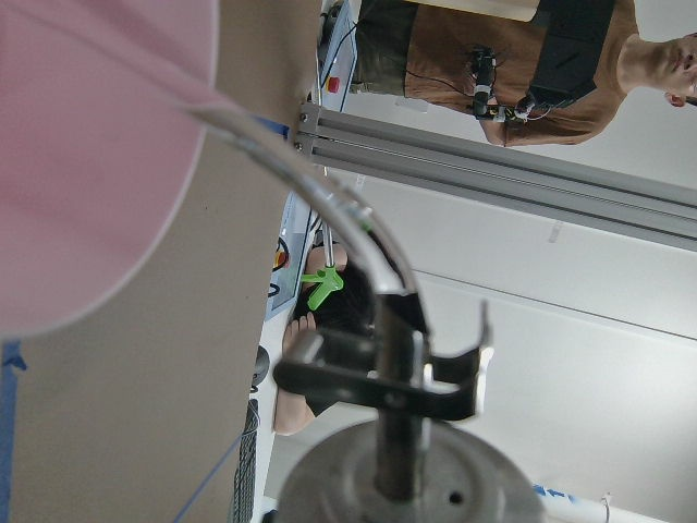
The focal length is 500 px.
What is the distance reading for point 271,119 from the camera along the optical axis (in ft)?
1.613

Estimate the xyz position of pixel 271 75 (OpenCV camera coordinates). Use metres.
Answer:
(-0.072, -0.170, 0.464)

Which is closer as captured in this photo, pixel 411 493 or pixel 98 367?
pixel 411 493

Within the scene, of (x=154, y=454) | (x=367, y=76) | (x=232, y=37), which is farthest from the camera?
(x=367, y=76)

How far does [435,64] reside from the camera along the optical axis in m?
1.489

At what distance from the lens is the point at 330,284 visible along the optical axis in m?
1.180

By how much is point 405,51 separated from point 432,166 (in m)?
1.074

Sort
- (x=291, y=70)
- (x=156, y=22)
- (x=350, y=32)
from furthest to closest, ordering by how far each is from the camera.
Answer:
(x=350, y=32) → (x=291, y=70) → (x=156, y=22)

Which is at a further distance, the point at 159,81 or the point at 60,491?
the point at 60,491

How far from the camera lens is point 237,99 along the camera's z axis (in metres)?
0.407

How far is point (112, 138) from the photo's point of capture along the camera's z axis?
0.100 meters

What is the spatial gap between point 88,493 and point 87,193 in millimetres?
310

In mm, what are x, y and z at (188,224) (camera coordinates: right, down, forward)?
(-121, -26, 377)

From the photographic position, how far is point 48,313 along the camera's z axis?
7.7 cm

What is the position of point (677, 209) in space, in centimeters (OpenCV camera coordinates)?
(33.6, -5.1, 51.4)

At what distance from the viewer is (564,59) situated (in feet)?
3.586

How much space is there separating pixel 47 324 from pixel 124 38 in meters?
0.058

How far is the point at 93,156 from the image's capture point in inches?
3.94

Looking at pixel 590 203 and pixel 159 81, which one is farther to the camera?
pixel 590 203

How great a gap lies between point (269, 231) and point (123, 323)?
26.9cm

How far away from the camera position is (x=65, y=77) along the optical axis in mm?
103

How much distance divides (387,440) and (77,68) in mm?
149

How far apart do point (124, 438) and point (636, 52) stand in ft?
5.333
